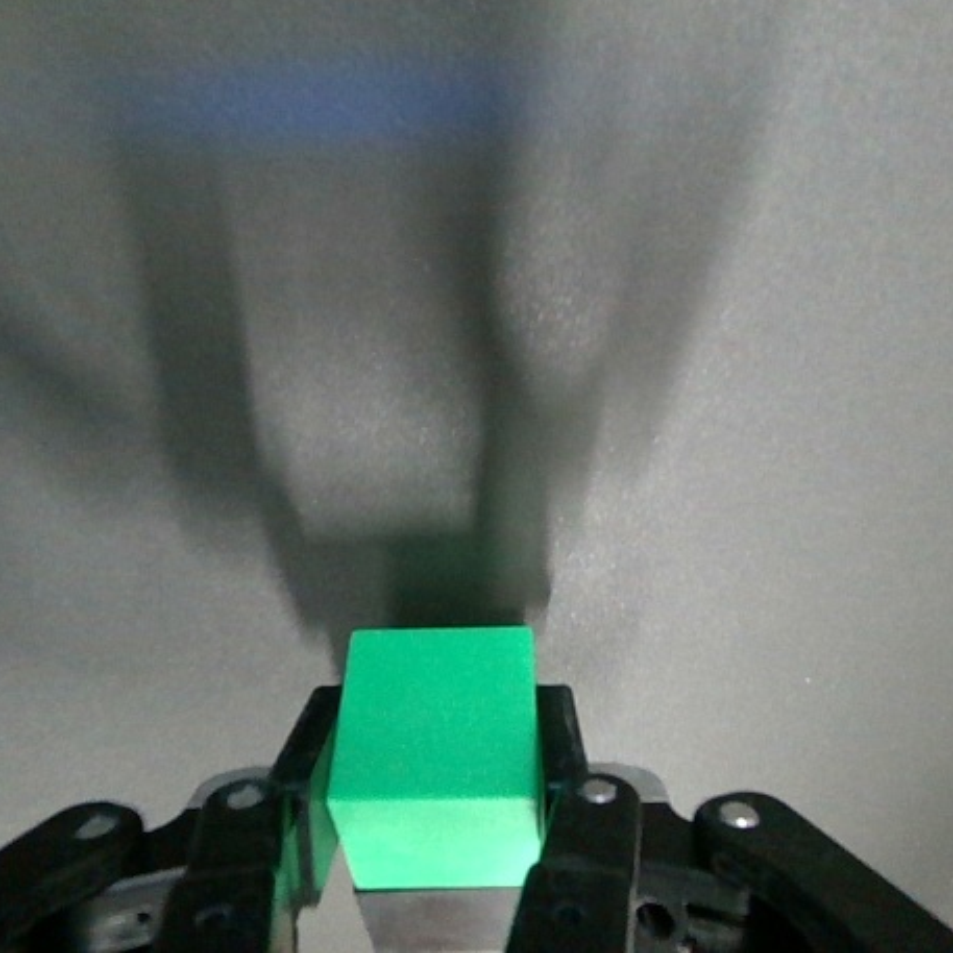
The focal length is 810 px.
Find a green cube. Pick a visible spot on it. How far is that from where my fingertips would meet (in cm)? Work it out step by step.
Where the fingertips would meet: at (443, 767), depth ≈ 16.4 cm
Green cube: at (434, 766), depth ≈ 13.0 cm
Forward = object depth - fingertip depth = 13.0 - 16.4 = -3.4 cm
Right of the fingertips ≈ 0.1 cm
Down from the fingertips ≈ -1.3 cm
Total distance = sqrt(forward^2 + right^2 + down^2) = sqrt((-3.4)^2 + 0.1^2 + (-1.3)^2) = 3.6 cm
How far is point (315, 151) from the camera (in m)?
0.11
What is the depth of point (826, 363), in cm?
13.4
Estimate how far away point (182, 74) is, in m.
0.10
